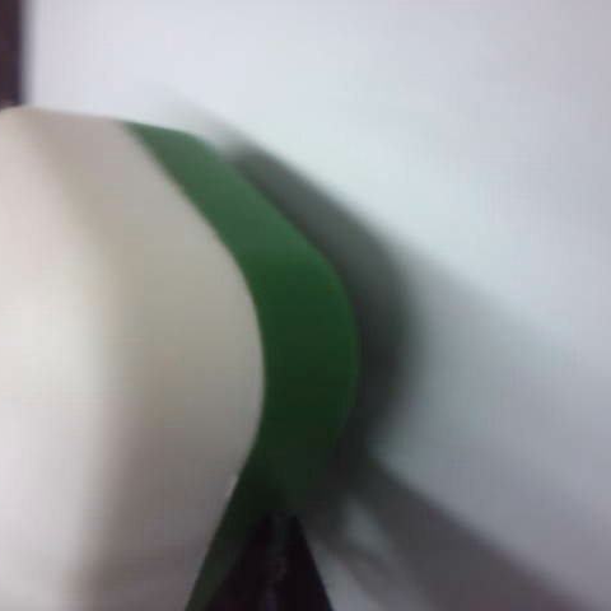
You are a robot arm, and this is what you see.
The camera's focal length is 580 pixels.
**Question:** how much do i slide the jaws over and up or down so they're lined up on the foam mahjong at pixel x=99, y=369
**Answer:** Left: 2.0 cm; up: 3.6 cm.

